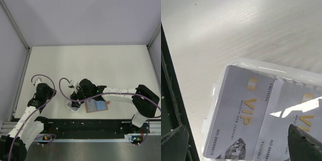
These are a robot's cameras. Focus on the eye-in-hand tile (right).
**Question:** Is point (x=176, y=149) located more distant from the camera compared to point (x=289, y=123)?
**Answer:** No

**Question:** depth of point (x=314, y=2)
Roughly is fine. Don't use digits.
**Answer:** Two hundred fourteen millimetres

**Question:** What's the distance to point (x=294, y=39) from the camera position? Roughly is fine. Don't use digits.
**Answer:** Two hundred eighteen millimetres

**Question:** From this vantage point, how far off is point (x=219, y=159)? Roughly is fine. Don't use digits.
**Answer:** One hundred ninety-seven millimetres

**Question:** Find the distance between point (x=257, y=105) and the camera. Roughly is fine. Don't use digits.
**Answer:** Two hundred ten millimetres

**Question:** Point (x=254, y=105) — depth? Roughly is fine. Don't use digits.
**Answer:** Two hundred eight millimetres

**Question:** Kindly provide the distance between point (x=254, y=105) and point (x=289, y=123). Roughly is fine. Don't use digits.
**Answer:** Thirty-seven millimetres

